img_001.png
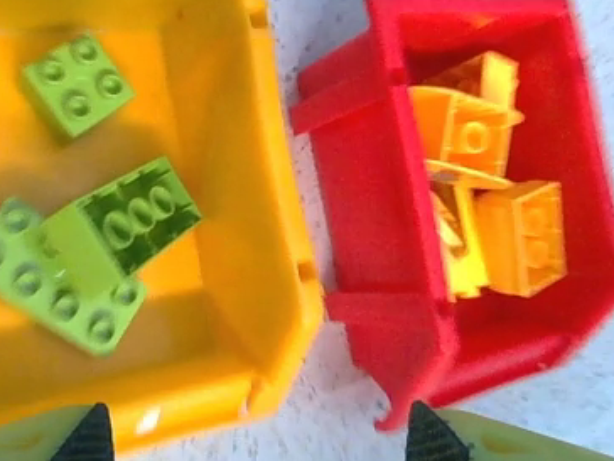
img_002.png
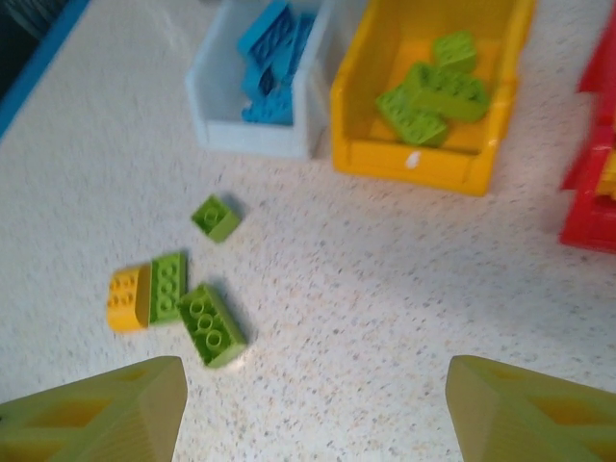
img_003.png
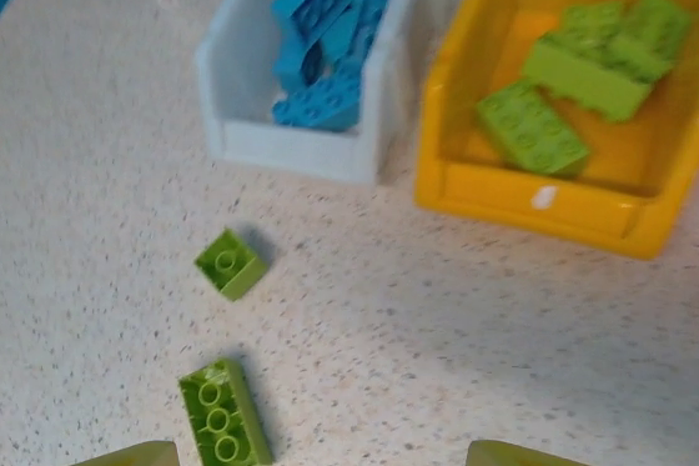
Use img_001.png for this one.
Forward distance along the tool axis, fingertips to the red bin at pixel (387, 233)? 6.6 inches.
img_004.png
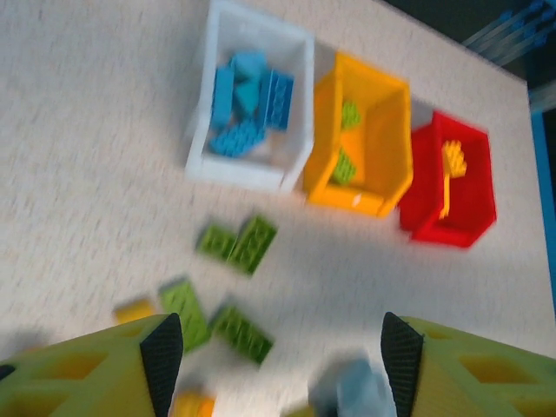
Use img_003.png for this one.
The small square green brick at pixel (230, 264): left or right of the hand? Left.
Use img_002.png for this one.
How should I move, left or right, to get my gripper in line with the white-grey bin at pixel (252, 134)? Left.
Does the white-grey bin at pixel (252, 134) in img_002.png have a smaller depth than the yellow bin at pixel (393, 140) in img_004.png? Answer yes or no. Yes.
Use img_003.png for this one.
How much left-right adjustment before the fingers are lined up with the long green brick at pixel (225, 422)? 2.1 inches left.
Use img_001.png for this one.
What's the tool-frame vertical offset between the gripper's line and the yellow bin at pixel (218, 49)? 0.5 inches up.
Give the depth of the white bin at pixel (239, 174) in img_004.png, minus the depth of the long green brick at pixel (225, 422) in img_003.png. 3.1 inches.
